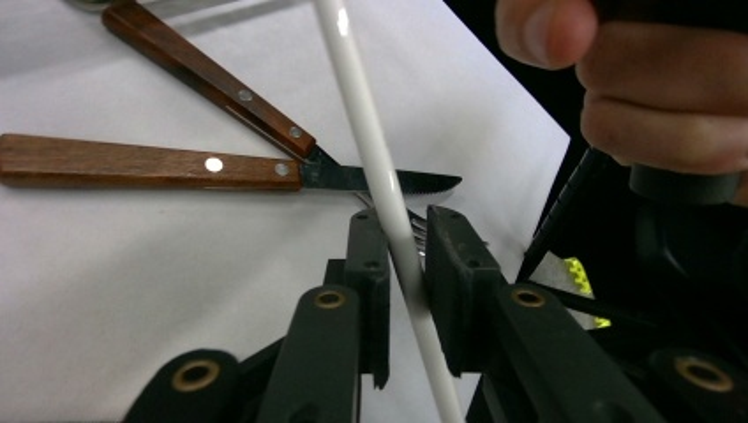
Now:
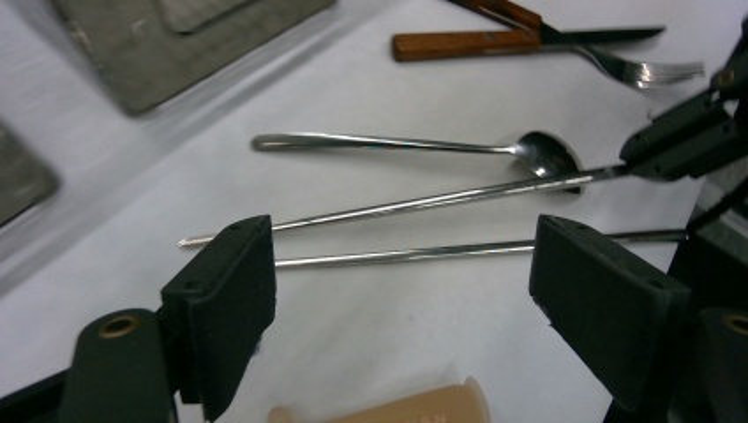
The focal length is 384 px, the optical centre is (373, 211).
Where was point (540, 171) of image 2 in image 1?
out of view
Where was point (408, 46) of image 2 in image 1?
[30, 165]
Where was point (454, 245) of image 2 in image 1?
out of view
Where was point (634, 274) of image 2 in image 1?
on the gripper
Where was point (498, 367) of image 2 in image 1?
out of view
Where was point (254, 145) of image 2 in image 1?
out of view
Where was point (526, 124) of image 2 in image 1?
[244, 327]
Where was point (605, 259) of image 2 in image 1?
on the gripper
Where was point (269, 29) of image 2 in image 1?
out of view
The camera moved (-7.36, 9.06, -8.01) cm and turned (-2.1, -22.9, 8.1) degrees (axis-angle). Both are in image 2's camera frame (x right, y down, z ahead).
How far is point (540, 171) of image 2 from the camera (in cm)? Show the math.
In image 1: out of view, so can't triangulate
Depth by eye ≈ 19.5 cm
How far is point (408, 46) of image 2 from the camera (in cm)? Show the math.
In image 1: (30, 165)
Lens distortion: small
With the camera's turn undone = (30, 165) rotated by (2.1, 22.9, -8.1) degrees = (238, 191)
Disparity in x = 238 − 408 = -170 px
Pixels from centre = 238 − 373 = -135 px
Depth = (focal length × move right − pixels from centre × move ahead) ÷ disparity = (384 × (-7.36) − (-135) × (-8.01)) ÷ (-170) = (-2826.24 − 1081.35) ÷ (-170) = -3907.59 ÷ (-170) = 23.0 cm
